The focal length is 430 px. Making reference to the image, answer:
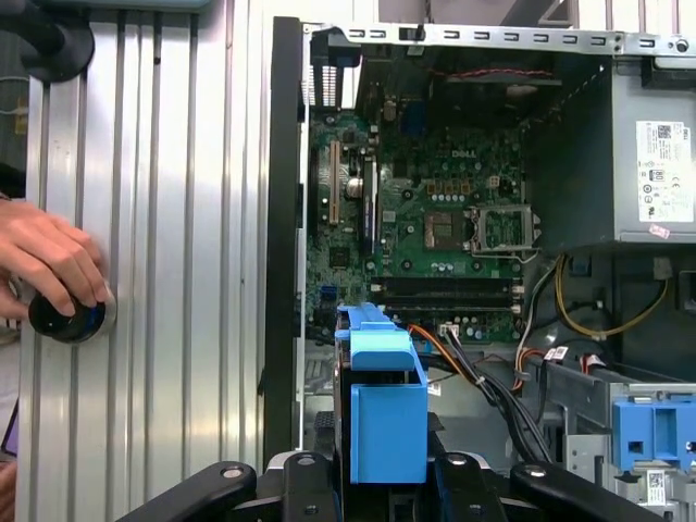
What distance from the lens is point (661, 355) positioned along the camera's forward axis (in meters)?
0.393

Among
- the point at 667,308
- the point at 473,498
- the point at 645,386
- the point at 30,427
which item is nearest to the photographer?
the point at 473,498

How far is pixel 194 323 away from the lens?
46.6 centimetres

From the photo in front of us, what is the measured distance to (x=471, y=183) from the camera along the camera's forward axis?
1.521 ft

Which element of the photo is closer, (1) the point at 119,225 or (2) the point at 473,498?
(2) the point at 473,498

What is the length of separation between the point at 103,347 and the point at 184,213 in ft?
0.550

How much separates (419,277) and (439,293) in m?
0.027

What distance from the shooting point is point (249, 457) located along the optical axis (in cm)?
46.0

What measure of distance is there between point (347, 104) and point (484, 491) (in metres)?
0.428

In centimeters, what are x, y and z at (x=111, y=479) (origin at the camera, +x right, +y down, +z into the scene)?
(-25.0, 22.8, 45.6)

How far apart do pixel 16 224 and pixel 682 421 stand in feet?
1.903

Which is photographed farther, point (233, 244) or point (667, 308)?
point (233, 244)

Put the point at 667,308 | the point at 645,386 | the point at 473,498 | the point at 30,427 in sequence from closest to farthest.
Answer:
the point at 473,498 < the point at 645,386 < the point at 667,308 < the point at 30,427

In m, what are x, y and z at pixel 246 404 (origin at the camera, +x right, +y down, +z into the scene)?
(-0.107, 0.149, 0.465)

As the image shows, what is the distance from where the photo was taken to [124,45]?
479 millimetres

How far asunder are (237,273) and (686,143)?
1.373ft

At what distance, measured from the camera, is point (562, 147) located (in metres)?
0.397

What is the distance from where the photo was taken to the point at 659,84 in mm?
325

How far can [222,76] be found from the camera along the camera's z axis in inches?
18.91

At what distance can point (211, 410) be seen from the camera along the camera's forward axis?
0.462 metres

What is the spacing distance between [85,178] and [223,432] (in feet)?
1.032

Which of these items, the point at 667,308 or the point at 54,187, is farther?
the point at 54,187

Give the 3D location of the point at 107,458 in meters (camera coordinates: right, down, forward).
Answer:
(-0.254, 0.205, 0.456)
